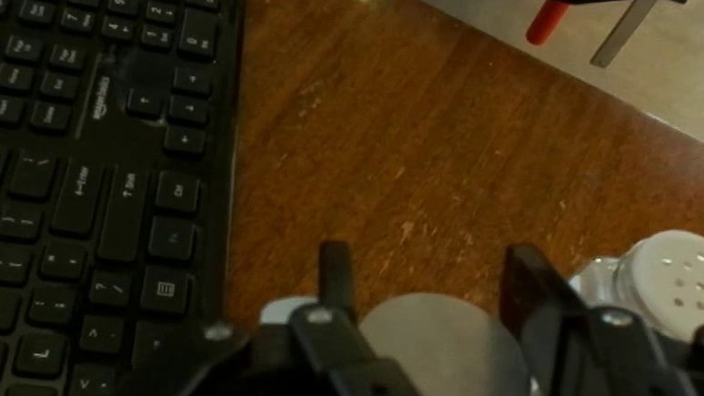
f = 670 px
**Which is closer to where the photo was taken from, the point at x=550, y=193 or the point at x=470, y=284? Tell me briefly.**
The point at x=470, y=284 is the nearer one.

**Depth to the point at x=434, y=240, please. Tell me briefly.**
Maybe 0.322 meters.

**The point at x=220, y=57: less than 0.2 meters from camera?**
No.

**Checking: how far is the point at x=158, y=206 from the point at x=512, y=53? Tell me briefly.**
My estimate is 0.255 meters.

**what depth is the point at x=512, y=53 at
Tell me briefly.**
It's about 0.426 meters away.

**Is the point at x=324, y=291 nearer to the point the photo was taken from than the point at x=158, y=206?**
Yes.

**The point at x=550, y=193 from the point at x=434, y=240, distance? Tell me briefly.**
Roughly 0.079 meters in a straight line.

